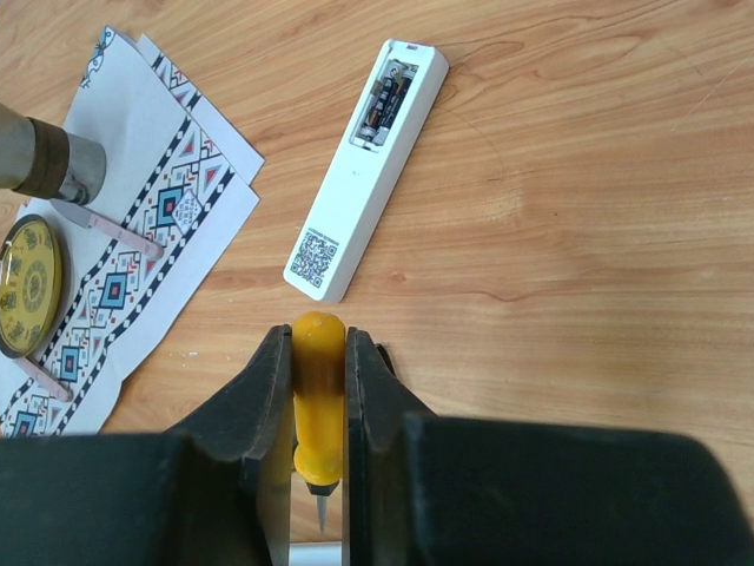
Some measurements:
- Give me a length estimate for the white remote. No need to be exact. Tell me briefly.
- Estimated 148 mm.
- What distance separates the screwdriver from the camera? No need to be exact. Tell me briefly.
- Around 135 mm.
- teleop here, will the white remote fit between the pads at 80 mm open? (Y/N)
- Y
